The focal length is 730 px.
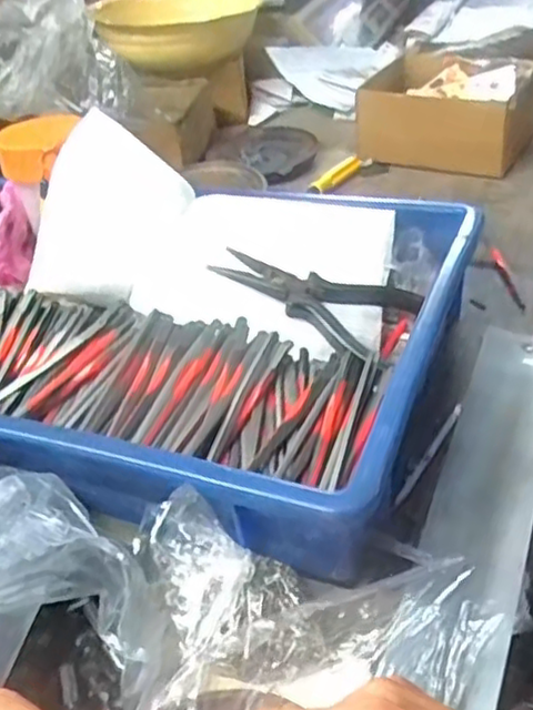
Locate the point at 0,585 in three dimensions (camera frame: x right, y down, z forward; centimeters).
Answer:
(-10.6, 9.2, 28.6)

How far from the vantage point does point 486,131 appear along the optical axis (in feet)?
2.102

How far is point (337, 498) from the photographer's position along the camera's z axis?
0.317 metres

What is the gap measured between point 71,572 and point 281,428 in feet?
0.423

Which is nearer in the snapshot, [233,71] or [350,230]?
[350,230]

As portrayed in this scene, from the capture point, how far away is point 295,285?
1.623ft

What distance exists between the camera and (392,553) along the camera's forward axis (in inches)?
14.81

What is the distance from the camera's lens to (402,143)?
2.290 feet

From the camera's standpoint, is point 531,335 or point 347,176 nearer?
point 531,335

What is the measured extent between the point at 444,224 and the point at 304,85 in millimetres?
399

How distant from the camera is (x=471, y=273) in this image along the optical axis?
56.7 centimetres

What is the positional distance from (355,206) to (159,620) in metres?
0.310

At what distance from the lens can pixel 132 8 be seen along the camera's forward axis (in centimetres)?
87.8

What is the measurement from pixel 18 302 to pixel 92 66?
0.330 m

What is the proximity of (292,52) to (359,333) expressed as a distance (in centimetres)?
48.2

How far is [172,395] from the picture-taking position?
0.407m

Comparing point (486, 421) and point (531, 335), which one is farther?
point (531, 335)

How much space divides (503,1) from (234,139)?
0.538m

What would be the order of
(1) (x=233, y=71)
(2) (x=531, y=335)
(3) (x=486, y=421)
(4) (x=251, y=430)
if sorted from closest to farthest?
(4) (x=251, y=430) < (3) (x=486, y=421) < (2) (x=531, y=335) < (1) (x=233, y=71)

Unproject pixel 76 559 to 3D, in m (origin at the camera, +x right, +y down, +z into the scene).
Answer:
(-0.085, 0.092, 0.323)

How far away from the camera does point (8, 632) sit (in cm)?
30.5

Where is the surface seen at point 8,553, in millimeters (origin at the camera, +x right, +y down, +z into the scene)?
(-106, 82, 296)

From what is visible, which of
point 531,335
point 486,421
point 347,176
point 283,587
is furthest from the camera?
point 347,176
